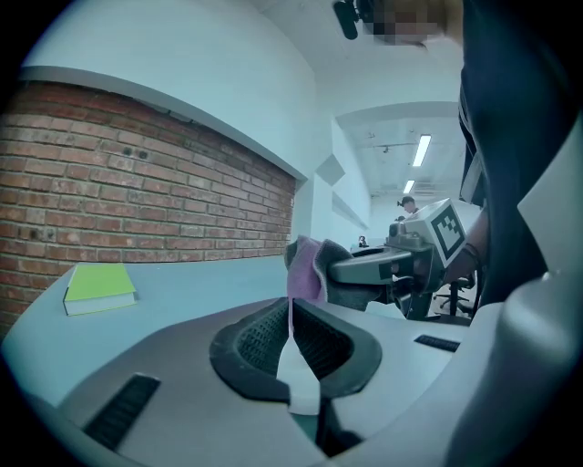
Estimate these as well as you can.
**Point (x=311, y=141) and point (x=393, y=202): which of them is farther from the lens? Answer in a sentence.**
Of point (x=311, y=141) and point (x=393, y=202), the one farther from the camera is point (x=393, y=202).

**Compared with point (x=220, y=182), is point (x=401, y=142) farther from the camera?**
yes

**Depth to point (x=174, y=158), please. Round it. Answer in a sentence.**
Point (x=174, y=158) sits 47 centimeters from the camera.

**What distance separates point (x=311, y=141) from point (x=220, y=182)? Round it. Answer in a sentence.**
The segment joining point (x=311, y=141) and point (x=220, y=182) has a length of 93 centimeters.

